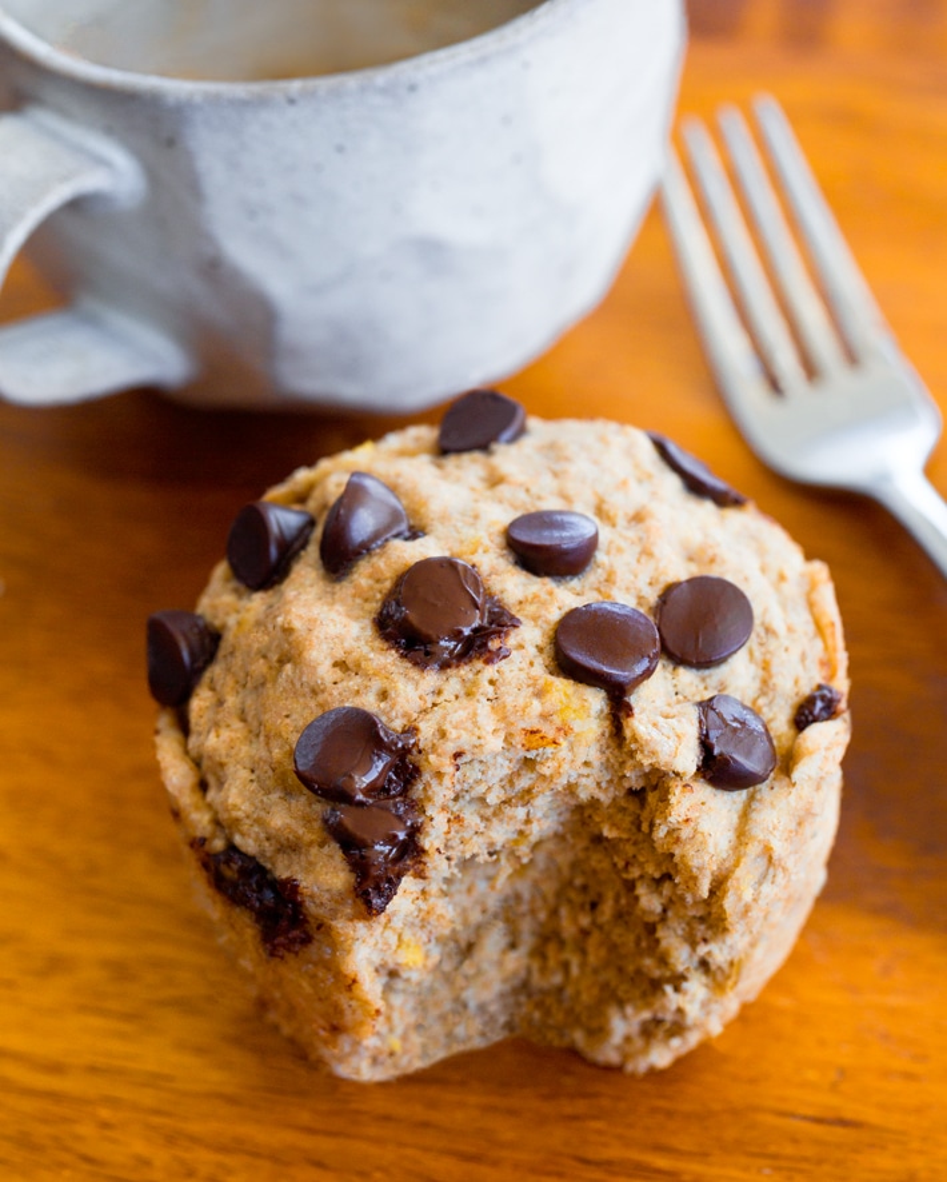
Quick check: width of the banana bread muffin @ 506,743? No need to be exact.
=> Around 3 in
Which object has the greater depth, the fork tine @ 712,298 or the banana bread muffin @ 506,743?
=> The fork tine
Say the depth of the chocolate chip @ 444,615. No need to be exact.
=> Around 7 in
